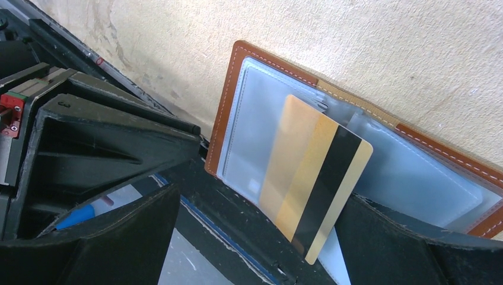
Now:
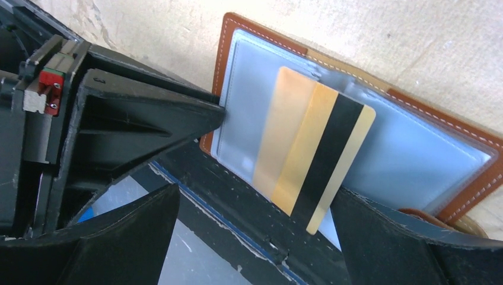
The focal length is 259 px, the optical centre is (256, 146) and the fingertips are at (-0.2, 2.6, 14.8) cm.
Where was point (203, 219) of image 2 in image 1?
[210, 239]
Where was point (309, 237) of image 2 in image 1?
[318, 266]
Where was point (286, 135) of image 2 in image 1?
[290, 161]
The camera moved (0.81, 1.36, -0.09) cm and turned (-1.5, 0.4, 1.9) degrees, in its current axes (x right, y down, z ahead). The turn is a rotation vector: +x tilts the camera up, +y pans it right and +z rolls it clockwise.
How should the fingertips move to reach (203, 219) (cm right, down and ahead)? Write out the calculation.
In image 1: (210, 239)
Lens distortion: small
Corrected for the turn = (210, 239) rotated by (1.5, -0.4, -1.9) degrees = (212, 233)
Disparity in y = 233 - 219 = 14 px
Pixels from centre = 233 - 146 = 87 px
Depth = (focal length * move down - pixels from centre * move ahead) / disparity = (259 * 1.36 - 87 * (-0.09)) / 14 = (352.24 - (-7.83)) / 14 = 360.07 / 14 = 25.7 cm
Right of the camera = (x - centre x) * depth / focal length = (203 - 256) * 25.7 / 259 = -5.3 cm
Down from the camera = (y - centre y) * depth / focal length = (219 - 146) * 25.7 / 259 = 7.2 cm
From the fingertips = (right, down, depth) - fingertips = (-5.3, 7.2, 25.7) - (-0.2, 2.6, 14.8) = (-5.1, 4.6, 10.9) cm
Between the fingers? no
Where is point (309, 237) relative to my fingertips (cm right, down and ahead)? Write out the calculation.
In image 1: (318, 266)
Lens distortion: small
Corrected for the turn = (318, 266) rotated by (1.5, -0.4, -1.9) degrees = (319, 256)
Disparity in y = 256 - 237 = 19 px
Pixels from centre = 256 - 146 = 110 px
Depth = (focal length * move down - pixels from centre * move ahead) / disparity = (259 * 1.36 - 110 * (-0.09)) / 19 = (352.24 - (-9.9)) / 19 = 362.14 / 19 = 19.1 cm
Right of the camera = (x - centre x) * depth / focal length = (309 - 256) * 19.1 / 259 = 3.9 cm
Down from the camera = (y - centre y) * depth / focal length = (237 - 146) * 19.1 / 259 = 6.7 cm
From the fingertips = (right, down, depth) - fingertips = (3.9, 6.7, 19.1) - (-0.2, 2.6, 14.8) = (4.1, 4.1, 4.3) cm
Between the fingers? no
